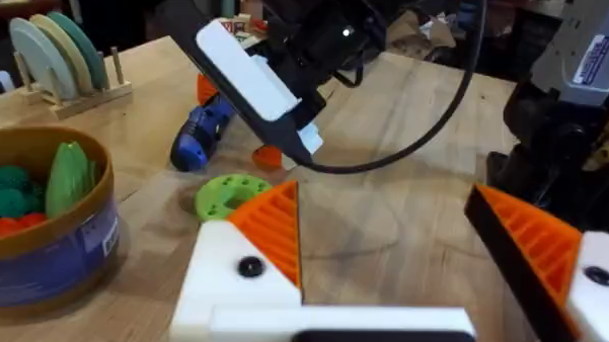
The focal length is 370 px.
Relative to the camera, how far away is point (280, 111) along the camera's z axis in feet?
0.88

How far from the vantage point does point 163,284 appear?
0.32 m

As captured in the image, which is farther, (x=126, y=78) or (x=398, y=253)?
(x=126, y=78)

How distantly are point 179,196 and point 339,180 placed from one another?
0.644 feet

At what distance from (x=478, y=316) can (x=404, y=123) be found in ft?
1.19

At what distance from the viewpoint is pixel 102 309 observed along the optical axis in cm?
29.2

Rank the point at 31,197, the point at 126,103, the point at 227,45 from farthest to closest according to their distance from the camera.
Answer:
1. the point at 126,103
2. the point at 31,197
3. the point at 227,45

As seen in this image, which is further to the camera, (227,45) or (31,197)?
(31,197)

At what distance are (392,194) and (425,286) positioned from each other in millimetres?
138

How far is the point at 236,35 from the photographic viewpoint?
81.0cm

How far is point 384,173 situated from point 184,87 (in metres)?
0.37

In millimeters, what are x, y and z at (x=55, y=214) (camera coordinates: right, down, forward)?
(-185, 32, 270)

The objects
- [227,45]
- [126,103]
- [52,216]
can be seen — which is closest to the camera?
[227,45]

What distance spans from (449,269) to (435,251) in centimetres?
2.4

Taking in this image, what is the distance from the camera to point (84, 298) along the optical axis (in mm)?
298

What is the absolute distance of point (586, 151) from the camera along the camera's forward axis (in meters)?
0.38

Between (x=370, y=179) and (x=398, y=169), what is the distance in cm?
5.5

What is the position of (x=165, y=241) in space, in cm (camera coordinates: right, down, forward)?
(-13.5, 6.9, 35.7)

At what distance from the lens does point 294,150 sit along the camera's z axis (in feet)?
0.95

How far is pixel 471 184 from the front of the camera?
0.51 meters

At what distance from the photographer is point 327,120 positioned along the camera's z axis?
601 mm

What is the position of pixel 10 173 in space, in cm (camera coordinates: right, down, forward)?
(-24.1, 0.2, 29.9)

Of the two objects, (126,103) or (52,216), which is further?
(126,103)
